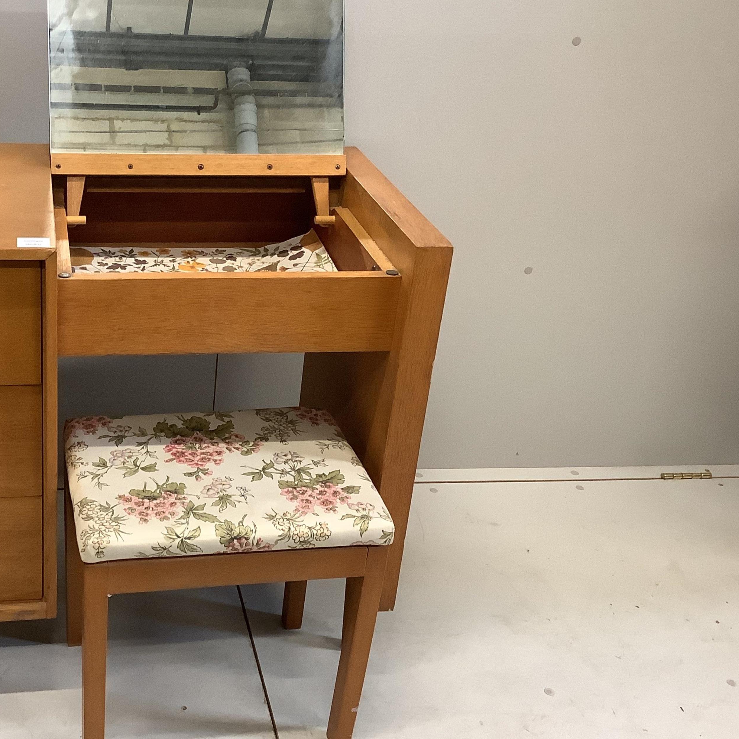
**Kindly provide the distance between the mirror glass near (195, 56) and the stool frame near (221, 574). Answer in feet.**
2.7 feet

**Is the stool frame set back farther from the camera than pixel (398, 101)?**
No

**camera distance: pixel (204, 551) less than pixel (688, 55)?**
Yes

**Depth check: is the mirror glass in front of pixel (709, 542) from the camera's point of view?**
Yes

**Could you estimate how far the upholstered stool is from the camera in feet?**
6.4 feet

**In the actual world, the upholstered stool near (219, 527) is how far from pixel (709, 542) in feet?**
3.9 feet

